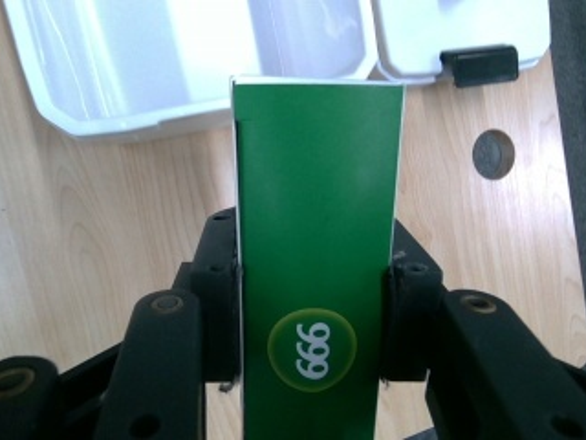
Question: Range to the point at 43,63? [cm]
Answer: It's roughly 18.4 cm from the lens.

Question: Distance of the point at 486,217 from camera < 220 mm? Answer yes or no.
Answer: no

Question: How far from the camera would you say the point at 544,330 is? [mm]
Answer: The depth is 436 mm.

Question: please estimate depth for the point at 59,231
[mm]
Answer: It's roughly 295 mm from the lens.

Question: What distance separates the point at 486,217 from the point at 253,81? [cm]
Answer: Around 38.7 cm.

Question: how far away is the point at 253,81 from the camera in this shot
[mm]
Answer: The point at 253,81 sits about 71 mm away.

